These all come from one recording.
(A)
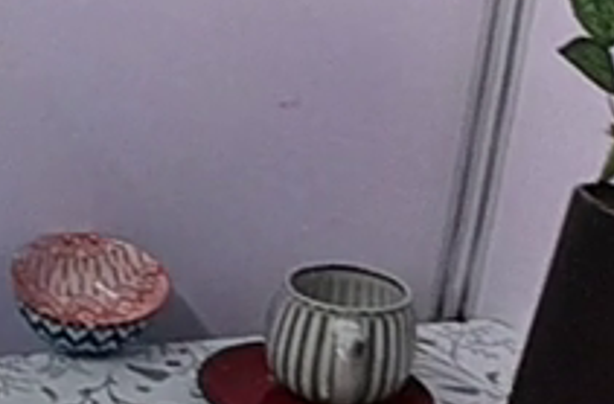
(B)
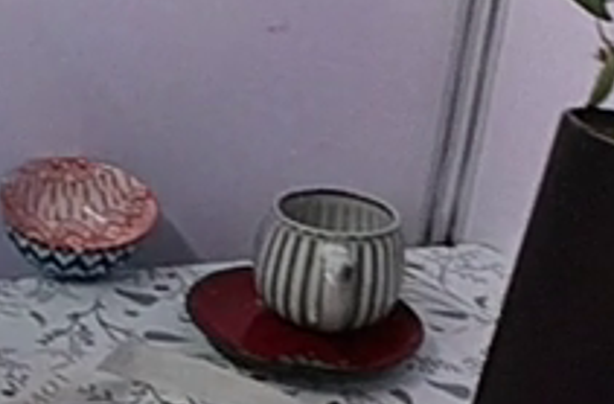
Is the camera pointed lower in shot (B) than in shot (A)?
yes
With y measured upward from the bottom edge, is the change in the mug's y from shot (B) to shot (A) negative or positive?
negative
